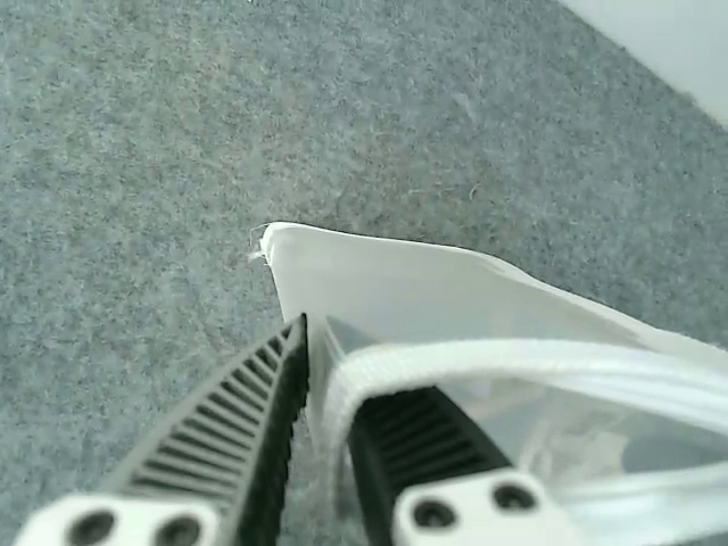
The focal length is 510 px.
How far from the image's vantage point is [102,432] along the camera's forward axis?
253 mm

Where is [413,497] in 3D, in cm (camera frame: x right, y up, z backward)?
(0.7, -3.1, -7.3)

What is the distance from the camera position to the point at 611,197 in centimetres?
34.8

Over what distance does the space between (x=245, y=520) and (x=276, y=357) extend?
42 millimetres

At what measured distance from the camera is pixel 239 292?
0.277 metres

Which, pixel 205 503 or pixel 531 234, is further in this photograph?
pixel 531 234

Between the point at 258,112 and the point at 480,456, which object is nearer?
the point at 480,456

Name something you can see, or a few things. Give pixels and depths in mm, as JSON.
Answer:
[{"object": "grey felt-like counter", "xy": [138, 137], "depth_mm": 281}]

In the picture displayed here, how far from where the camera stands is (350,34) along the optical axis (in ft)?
1.081

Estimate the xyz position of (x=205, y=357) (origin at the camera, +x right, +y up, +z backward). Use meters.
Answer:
(-0.082, -0.041, -0.267)

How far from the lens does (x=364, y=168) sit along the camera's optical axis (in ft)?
1.019

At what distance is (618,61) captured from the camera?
0.381 m

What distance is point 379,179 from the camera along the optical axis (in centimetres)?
31.0

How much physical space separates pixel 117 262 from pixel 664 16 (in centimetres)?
41.7

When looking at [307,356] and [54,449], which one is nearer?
[307,356]

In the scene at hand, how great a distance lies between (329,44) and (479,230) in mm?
150

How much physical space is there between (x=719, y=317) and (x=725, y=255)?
1.83 inches

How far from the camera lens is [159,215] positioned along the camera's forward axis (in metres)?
0.280
